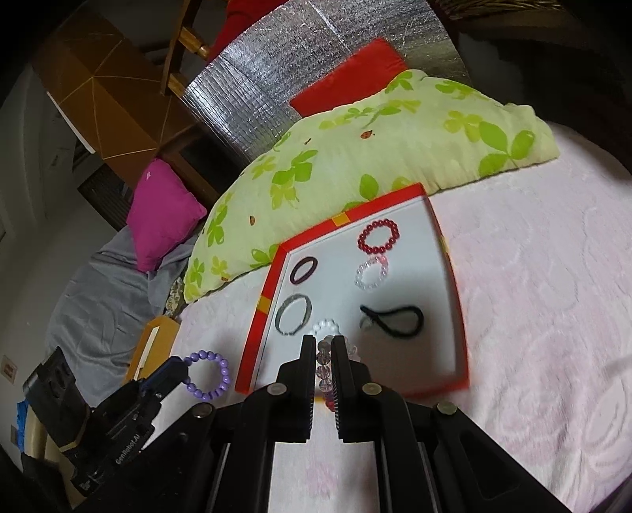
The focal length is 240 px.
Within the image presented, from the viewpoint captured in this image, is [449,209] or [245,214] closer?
[449,209]

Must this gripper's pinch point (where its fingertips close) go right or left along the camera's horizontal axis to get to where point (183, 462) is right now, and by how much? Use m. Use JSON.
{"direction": "left", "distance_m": 0.038}

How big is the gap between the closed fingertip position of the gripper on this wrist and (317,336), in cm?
16.1

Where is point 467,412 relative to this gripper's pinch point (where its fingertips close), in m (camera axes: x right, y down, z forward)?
(0.117, 0.071, 0.017)

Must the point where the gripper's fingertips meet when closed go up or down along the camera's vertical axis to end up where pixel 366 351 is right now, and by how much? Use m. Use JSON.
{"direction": "down", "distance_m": 0.038}

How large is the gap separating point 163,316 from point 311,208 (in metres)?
0.54

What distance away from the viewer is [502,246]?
0.21 meters

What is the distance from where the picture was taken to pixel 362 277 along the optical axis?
29.8 centimetres

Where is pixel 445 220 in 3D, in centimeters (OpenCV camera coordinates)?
(16.1, -7.4, 27.7)

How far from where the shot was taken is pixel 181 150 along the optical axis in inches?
31.05

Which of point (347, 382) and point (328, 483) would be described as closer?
point (347, 382)

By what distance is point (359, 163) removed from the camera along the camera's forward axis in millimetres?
320

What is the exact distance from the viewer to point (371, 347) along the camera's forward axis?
9.29 inches

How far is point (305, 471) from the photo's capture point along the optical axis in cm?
18.7

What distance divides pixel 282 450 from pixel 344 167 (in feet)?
1.25

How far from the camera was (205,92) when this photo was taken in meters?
0.70

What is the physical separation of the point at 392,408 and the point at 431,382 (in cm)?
14.0

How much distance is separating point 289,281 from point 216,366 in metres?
0.20

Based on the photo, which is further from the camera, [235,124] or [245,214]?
[235,124]

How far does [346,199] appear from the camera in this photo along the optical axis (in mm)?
350

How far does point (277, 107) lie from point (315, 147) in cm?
56.8

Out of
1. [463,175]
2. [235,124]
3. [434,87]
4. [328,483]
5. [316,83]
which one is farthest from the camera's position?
[235,124]

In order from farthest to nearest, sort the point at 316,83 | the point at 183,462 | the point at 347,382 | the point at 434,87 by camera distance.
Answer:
the point at 316,83, the point at 434,87, the point at 347,382, the point at 183,462

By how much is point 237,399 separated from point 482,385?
31.1 cm

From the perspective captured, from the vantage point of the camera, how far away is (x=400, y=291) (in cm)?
25.5

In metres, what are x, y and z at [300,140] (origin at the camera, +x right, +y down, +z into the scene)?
(-0.043, -0.306, 0.475)

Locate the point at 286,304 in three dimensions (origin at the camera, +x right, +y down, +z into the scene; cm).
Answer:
(-4.9, 3.8, 35.8)
